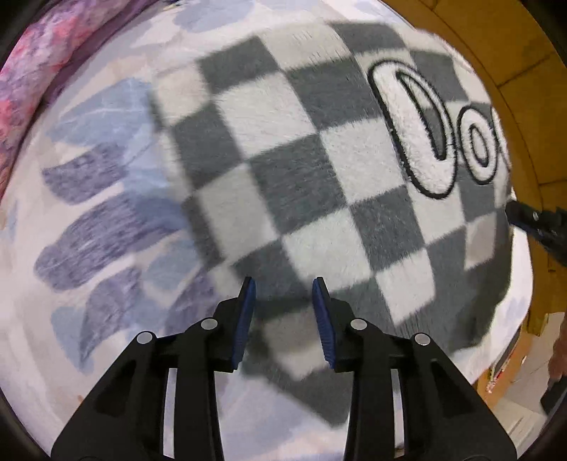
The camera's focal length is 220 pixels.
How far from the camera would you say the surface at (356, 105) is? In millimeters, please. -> 95 millimeters
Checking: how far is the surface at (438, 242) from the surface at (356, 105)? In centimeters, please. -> 9.0 centimeters
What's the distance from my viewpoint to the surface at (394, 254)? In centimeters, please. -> 10.5 centimeters
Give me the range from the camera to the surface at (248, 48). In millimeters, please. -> 93 millimeters
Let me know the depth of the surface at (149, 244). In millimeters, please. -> 110 millimeters
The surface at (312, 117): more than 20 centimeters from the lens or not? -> No
